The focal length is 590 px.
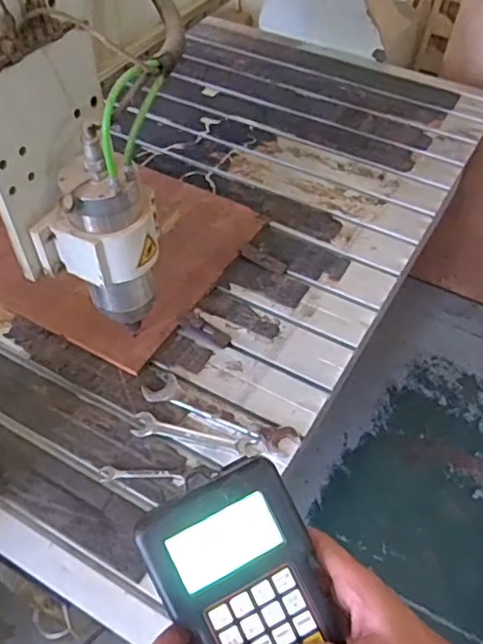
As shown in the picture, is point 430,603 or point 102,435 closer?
point 102,435

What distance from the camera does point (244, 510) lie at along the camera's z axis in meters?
0.40

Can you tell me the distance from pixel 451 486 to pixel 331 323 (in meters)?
0.87

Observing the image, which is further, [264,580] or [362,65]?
[362,65]

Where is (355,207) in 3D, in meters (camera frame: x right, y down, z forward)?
(0.239, -0.239, 1.238)

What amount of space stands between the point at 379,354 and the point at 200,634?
155.3cm

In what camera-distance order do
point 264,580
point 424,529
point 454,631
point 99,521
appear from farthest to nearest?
point 424,529 > point 454,631 > point 99,521 > point 264,580

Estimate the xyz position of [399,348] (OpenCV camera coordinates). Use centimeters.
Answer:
(50.8, 8.7, 189.1)

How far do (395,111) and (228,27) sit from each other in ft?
1.94

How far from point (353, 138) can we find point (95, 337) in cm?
78.9

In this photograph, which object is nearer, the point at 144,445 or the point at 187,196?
the point at 144,445

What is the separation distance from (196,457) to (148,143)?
2.657 feet

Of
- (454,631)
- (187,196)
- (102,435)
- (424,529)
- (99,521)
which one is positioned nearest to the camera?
(99,521)

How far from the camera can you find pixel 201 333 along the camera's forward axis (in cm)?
101.6

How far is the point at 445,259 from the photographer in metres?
2.00

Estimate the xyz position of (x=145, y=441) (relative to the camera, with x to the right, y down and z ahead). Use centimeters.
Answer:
(-14.4, 18.0, 89.1)

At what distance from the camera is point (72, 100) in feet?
2.46

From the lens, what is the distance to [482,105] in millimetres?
1483

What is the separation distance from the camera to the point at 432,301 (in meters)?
2.02

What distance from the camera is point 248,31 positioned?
5.739 feet

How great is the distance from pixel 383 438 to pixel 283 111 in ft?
3.11

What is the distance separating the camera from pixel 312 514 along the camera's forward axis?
61.58 inches

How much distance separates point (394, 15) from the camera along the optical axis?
158.1 centimetres
